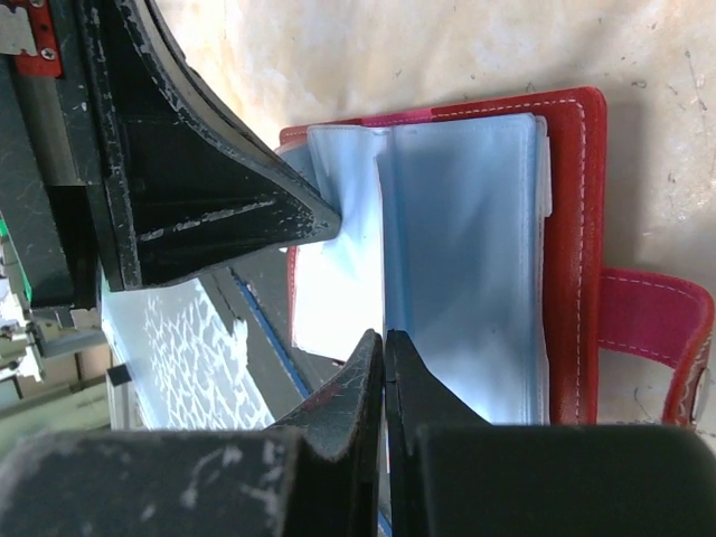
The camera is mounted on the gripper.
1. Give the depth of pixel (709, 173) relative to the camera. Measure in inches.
approximately 3.8 in
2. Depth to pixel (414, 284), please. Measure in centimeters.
approximately 16.7 cm
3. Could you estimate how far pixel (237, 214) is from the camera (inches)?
approximately 6.9 in
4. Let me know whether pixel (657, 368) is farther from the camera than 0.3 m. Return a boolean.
false
